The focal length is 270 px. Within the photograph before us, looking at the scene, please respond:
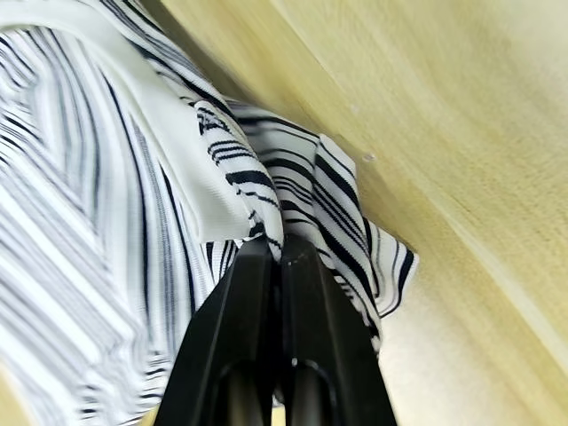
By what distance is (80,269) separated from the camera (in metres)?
0.162

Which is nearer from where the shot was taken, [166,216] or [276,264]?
[276,264]

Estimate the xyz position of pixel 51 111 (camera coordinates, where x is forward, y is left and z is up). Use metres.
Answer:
(0.148, 0.131, 0.065)

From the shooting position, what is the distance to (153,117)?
0.121 meters

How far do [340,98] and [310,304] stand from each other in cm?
9.5

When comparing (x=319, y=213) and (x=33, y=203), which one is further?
(x=33, y=203)

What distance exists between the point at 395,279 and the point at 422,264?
1.4 centimetres

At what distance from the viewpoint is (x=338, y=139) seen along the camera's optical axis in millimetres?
117

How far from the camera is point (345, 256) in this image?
10.7 cm

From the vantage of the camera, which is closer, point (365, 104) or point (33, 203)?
point (365, 104)

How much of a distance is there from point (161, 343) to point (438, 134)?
174 mm

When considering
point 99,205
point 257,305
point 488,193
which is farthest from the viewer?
point 99,205

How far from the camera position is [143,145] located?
132 millimetres

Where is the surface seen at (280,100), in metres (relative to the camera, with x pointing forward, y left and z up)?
(0.123, 0.003, 0.058)

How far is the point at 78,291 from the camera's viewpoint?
166 millimetres

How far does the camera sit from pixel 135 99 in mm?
125

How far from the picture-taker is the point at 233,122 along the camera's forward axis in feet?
0.367

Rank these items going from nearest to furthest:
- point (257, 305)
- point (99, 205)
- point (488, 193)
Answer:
point (257, 305), point (488, 193), point (99, 205)

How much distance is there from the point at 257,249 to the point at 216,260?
0.053m

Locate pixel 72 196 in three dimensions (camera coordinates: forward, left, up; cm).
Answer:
(15.3, 12.2, 1.8)

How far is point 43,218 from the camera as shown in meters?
0.164

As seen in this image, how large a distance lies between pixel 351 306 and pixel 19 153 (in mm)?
211

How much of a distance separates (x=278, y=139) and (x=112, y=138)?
0.091 meters
